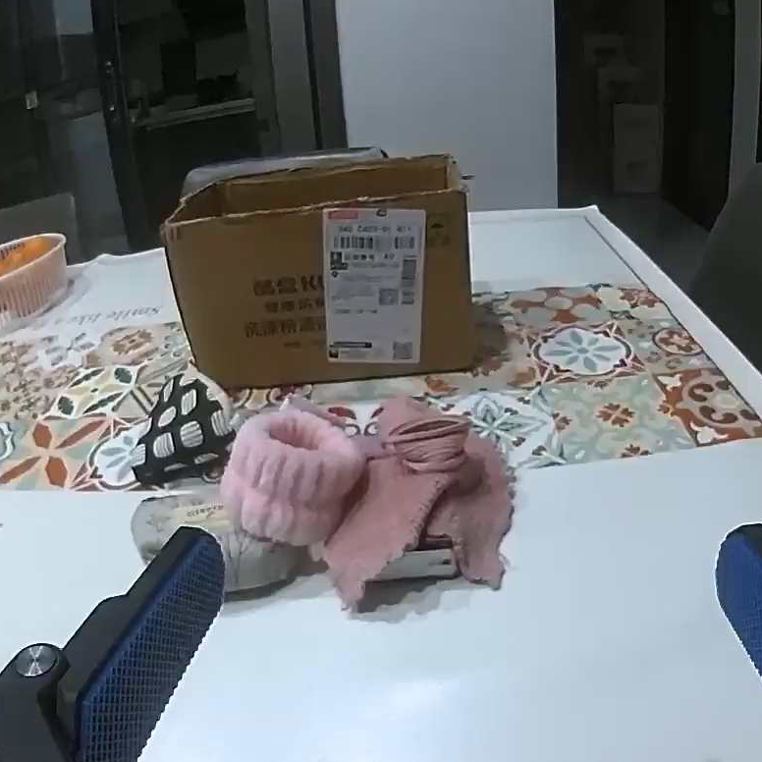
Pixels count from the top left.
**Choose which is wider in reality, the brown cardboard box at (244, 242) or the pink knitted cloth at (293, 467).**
The brown cardboard box

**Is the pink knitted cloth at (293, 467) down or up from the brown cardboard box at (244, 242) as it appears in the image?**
Down

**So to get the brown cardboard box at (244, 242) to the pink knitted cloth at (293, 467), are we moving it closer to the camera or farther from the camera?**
Closer

